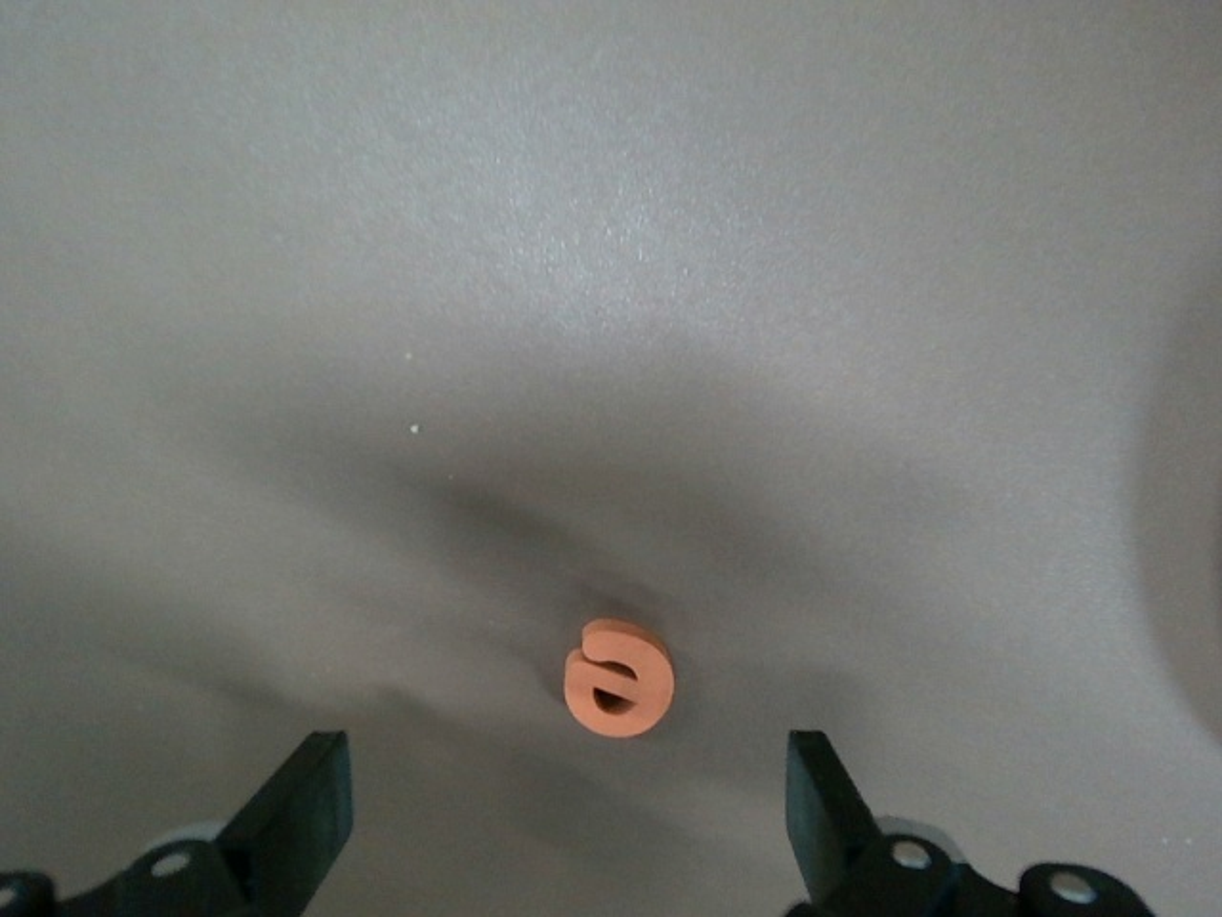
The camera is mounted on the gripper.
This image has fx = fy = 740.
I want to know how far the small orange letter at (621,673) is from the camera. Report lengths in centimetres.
Roughly 17.0 cm
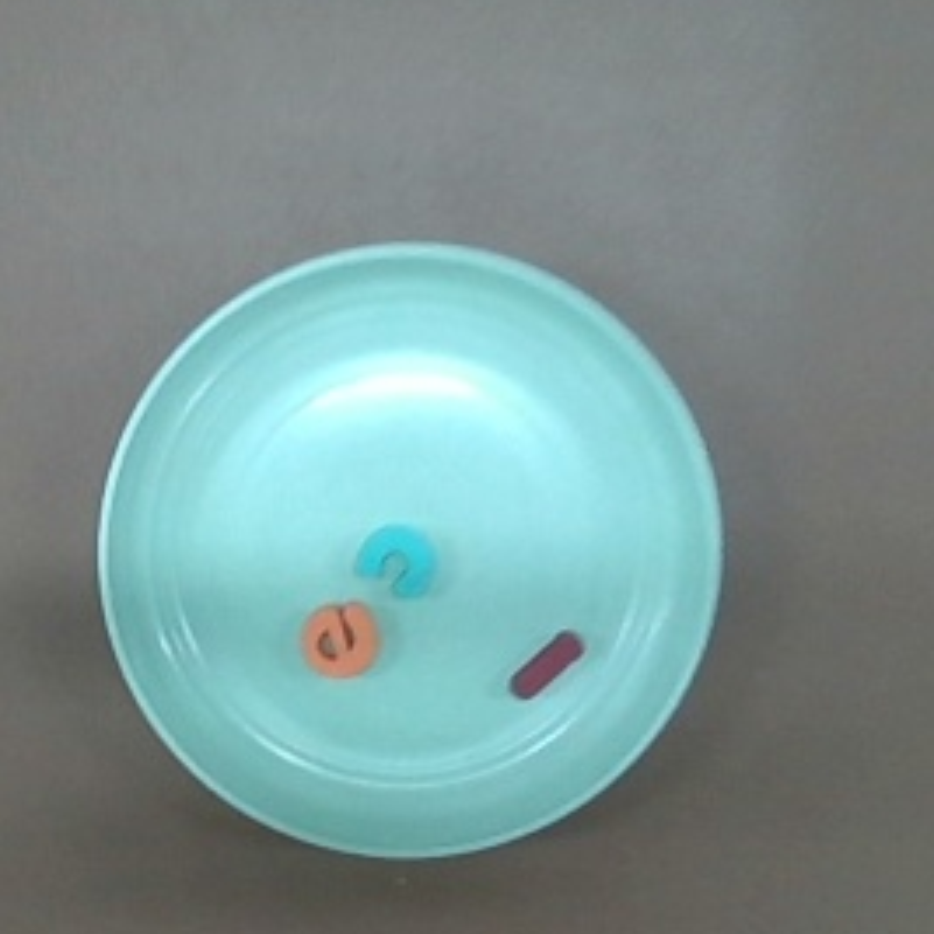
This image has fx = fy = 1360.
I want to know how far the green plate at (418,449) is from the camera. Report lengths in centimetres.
Roughly 44.4 cm
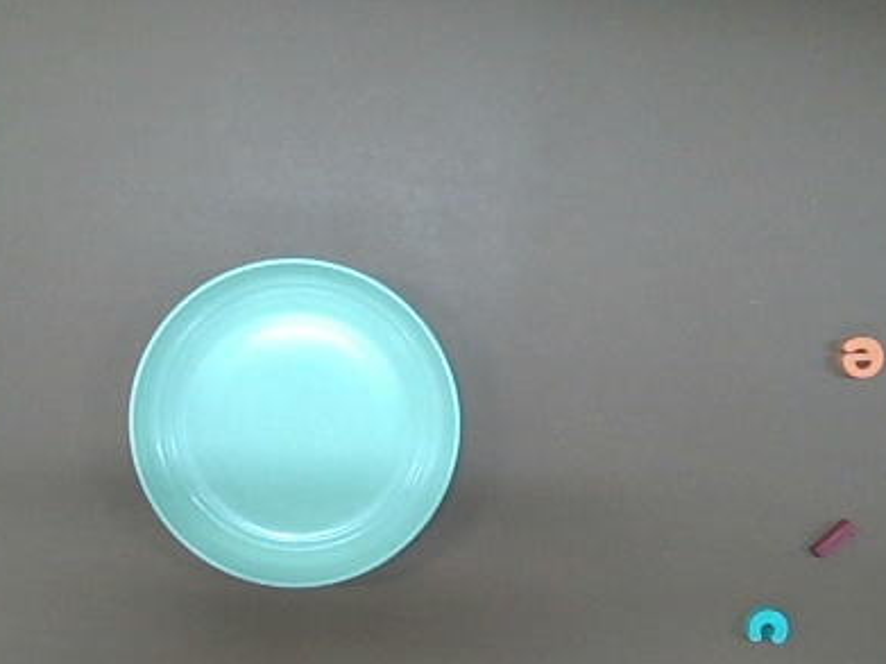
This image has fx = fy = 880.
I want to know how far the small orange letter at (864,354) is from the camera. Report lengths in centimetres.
Roughly 53.2 cm
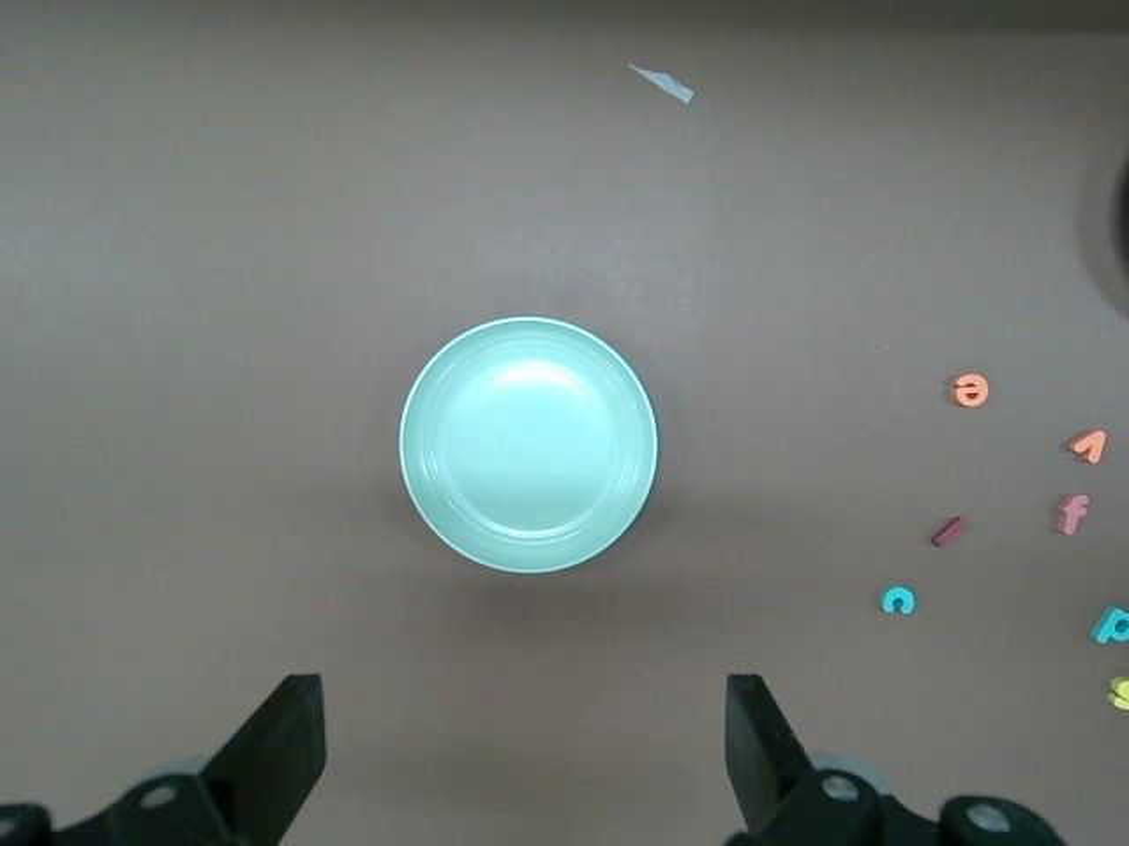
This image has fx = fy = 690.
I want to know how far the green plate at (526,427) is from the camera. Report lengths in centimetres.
Roughly 54.0 cm
